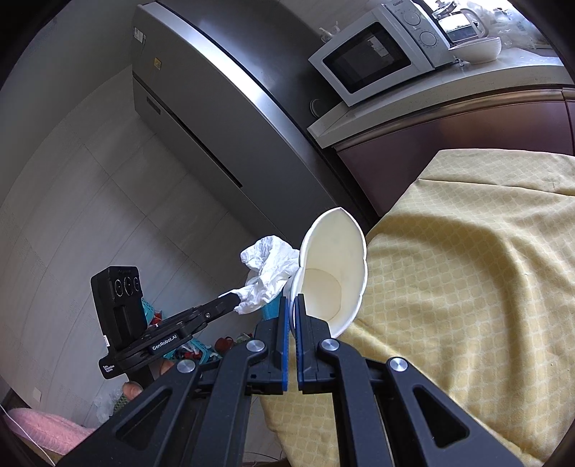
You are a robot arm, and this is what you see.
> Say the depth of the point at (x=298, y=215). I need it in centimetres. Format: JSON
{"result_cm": 94.5}
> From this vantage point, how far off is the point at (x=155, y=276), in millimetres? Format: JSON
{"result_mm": 1237}
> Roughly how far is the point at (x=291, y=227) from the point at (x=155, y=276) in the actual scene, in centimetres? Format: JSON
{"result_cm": 93.6}
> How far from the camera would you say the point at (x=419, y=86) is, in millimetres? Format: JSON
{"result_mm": 361}
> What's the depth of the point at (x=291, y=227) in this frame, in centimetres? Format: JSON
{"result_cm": 108.0}
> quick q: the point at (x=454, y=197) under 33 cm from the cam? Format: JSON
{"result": true}
